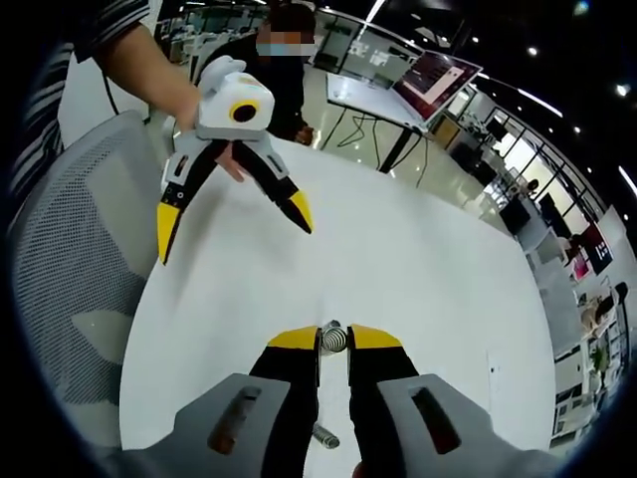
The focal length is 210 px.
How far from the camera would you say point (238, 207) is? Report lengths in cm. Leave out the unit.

30.4

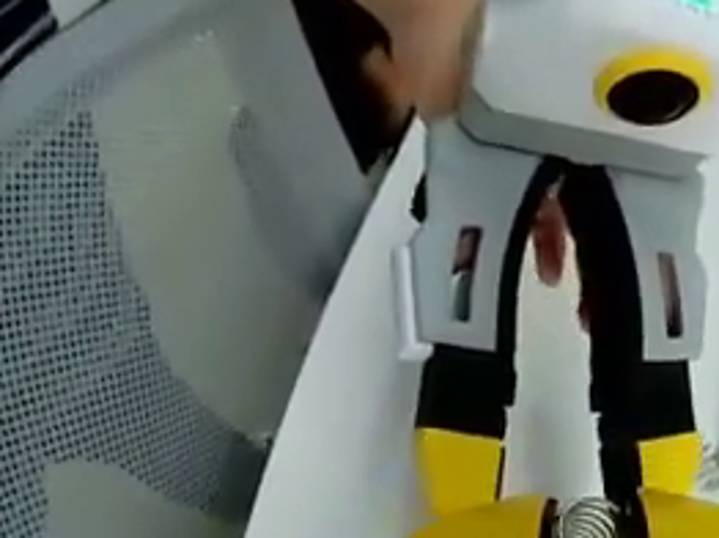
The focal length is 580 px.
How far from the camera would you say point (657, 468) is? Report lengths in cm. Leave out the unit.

13.9

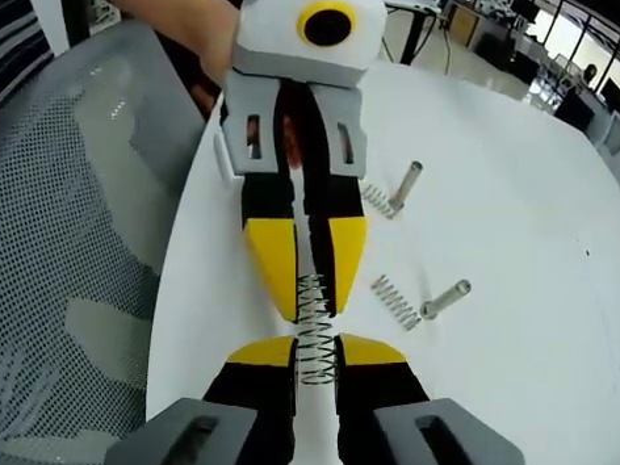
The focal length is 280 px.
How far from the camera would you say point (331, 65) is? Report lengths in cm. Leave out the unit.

12.7

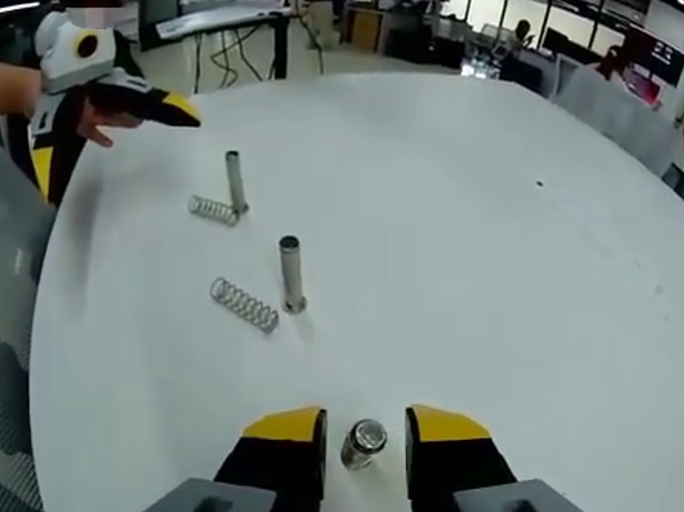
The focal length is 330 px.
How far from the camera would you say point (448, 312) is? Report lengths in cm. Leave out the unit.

22.1

